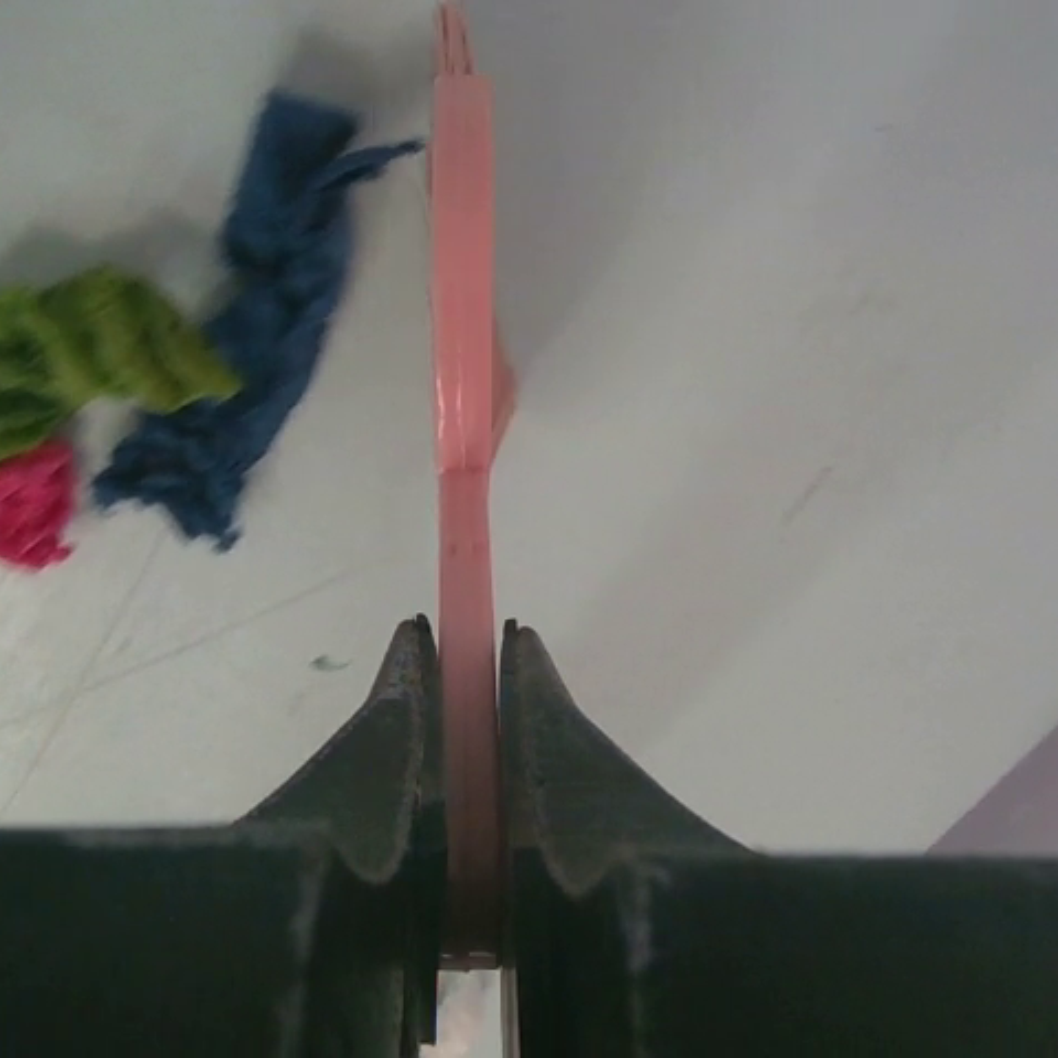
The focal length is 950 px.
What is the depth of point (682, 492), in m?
0.327
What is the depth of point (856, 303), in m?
0.309
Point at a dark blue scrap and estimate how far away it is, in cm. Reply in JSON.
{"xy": [188, 452], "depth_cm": 25.5}
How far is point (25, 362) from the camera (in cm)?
22.8
